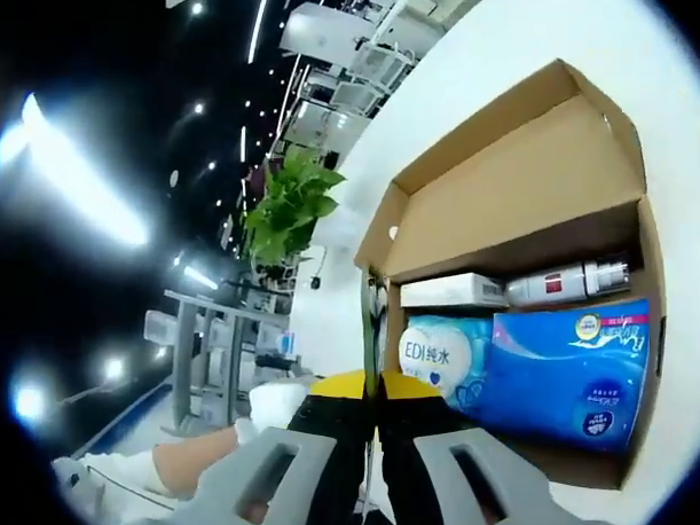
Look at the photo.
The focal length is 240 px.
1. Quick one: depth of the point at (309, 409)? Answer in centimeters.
7.4
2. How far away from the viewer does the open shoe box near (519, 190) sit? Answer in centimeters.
14.9
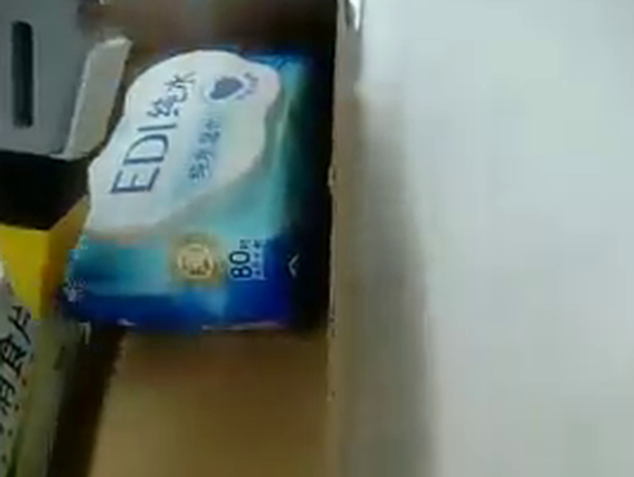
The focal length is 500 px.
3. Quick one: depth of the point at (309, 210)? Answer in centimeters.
18.1
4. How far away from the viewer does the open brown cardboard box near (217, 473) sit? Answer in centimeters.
15.7
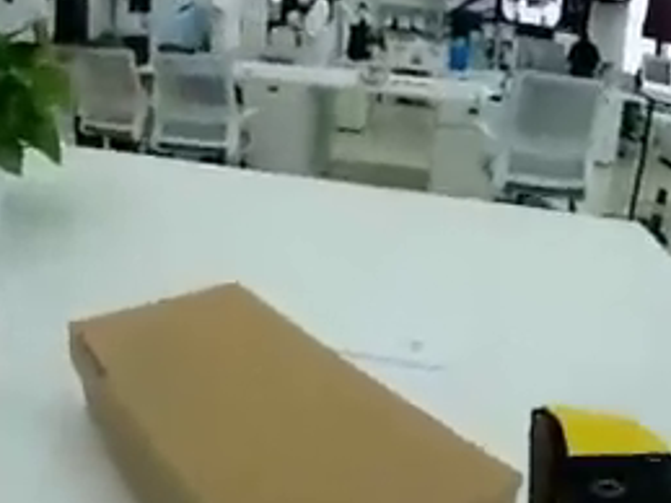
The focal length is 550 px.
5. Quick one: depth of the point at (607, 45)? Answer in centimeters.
541.0
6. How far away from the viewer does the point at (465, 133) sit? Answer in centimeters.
302.6
